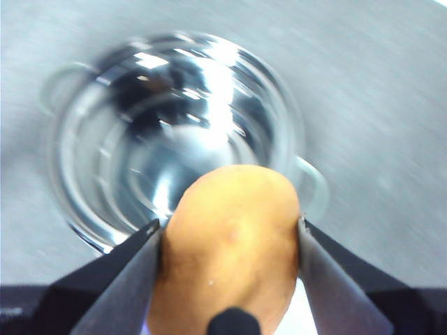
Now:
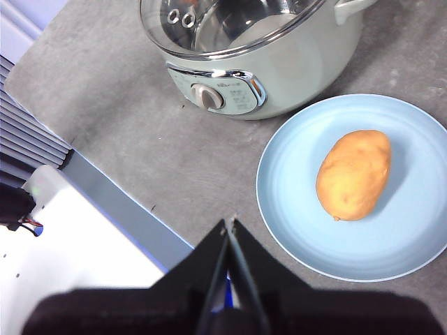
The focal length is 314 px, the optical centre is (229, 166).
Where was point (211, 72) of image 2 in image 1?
hidden
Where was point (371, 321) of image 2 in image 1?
on the gripper
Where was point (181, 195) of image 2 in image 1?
out of view
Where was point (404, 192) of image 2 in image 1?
out of view
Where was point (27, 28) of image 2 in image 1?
out of view
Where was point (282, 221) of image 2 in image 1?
out of view
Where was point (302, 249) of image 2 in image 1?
out of view
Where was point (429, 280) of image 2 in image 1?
out of view
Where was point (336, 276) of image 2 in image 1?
out of view
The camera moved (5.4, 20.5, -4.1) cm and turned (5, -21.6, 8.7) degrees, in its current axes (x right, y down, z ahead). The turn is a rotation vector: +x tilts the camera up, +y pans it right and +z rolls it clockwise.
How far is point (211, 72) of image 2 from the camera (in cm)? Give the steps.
In image 1: hidden, so can't triangulate
Depth by eye ≈ 31.9 cm
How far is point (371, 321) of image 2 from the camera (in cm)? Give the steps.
In image 1: it moves with the camera, so can't triangulate
Depth by eye ≈ 5.4 cm
